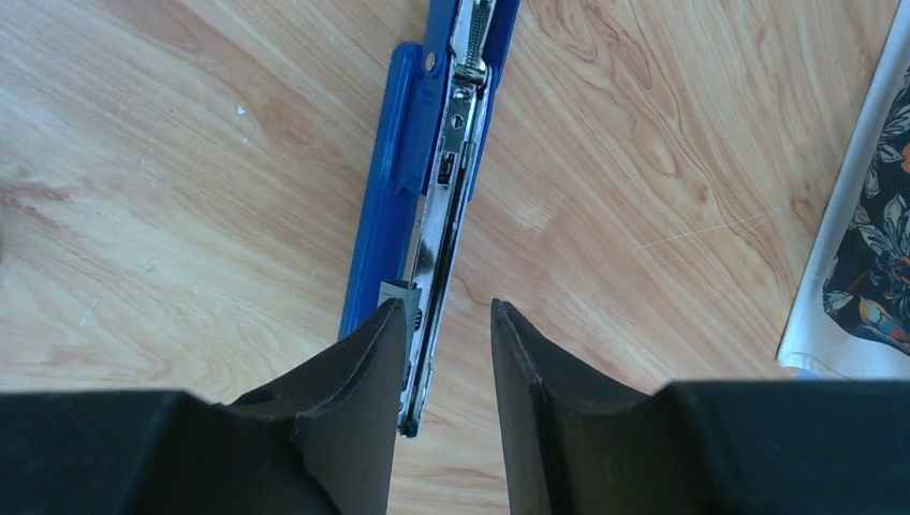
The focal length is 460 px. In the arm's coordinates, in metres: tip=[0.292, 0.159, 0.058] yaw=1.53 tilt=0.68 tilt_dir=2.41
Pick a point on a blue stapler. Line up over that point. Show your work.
Blue stapler: pixel (429, 161)
Going straight down, the gripper lands at: (412, 291)
Offset right in the image ≈ 0.006 m
Offset up in the image ≈ 0.045 m
Image right, in the arm's axes = (cos(yaw), sin(yaw)) = (cos(1.53), sin(1.53)) = (0.041, 0.999)
Image up, in the arm's axes = (-sin(yaw), cos(yaw)) = (-0.999, 0.041)
Move = offset right × image right + offset up × image up = 0.006 × (0.041, 0.999) + 0.045 × (-0.999, 0.041) = (-0.045, 0.008) m
Goal = tip + move = (0.292, 0.159) + (-0.045, 0.008) = (0.247, 0.167) m
Distance to move = √((-0.045)² + 0.008²) = 0.046 m
Already lined up (within 0.02 m)? 0.046 ≥ 0.02, so no
